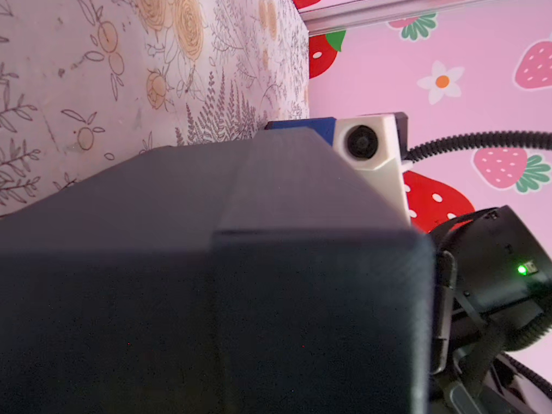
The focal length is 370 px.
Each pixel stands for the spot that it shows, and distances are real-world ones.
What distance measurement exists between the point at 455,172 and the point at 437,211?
63 mm

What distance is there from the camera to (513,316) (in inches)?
9.89

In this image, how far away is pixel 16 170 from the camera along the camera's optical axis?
0.087 meters

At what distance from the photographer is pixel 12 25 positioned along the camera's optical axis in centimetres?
8.5

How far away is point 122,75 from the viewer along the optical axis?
0.133 m

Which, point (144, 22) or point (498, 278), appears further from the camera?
point (498, 278)

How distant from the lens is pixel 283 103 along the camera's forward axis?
0.418m

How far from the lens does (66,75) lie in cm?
10.4

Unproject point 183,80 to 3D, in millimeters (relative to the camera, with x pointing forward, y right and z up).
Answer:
(183, -49, 62)

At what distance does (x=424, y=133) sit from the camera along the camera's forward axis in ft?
2.195

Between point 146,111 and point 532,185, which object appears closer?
point 146,111

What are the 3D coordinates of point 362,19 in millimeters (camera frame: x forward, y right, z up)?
(646, 136, 295)

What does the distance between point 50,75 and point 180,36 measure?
95 mm

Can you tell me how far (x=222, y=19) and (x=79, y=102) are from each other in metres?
0.152

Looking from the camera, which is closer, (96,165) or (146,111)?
(96,165)

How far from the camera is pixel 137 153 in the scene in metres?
0.143

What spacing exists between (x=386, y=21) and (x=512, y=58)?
187mm
